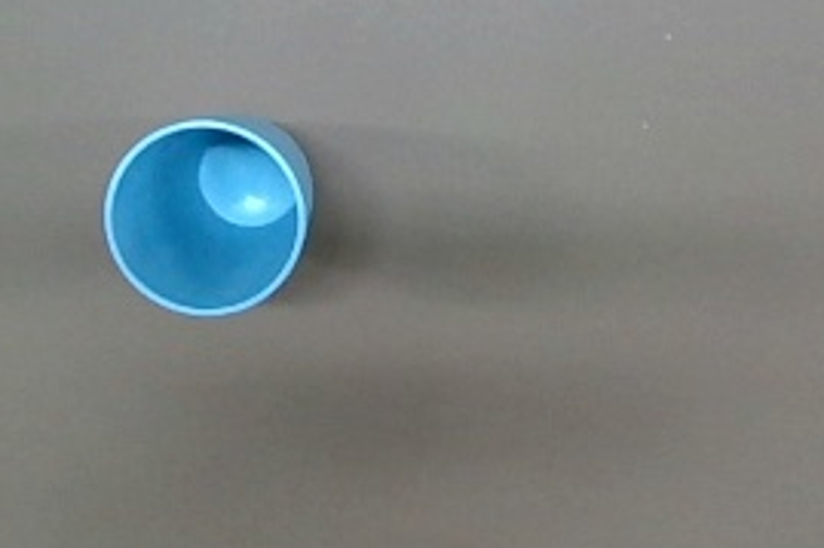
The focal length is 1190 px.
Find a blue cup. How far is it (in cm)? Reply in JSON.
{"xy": [209, 203], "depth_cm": 55.6}
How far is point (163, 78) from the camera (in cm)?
54.9
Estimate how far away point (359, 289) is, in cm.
57.7
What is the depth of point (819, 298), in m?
0.594
